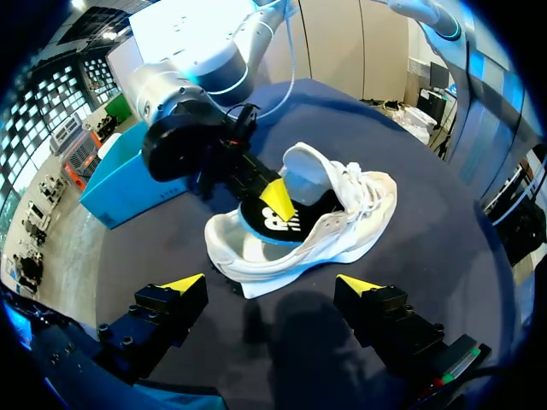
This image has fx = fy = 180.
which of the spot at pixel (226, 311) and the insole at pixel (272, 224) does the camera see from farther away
the spot at pixel (226, 311)
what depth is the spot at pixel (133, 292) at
about 250mm
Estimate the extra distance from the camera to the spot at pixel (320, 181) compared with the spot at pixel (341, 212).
about 34mm
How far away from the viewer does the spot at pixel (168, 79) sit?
about 170mm
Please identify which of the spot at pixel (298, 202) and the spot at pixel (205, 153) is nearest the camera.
the spot at pixel (205, 153)
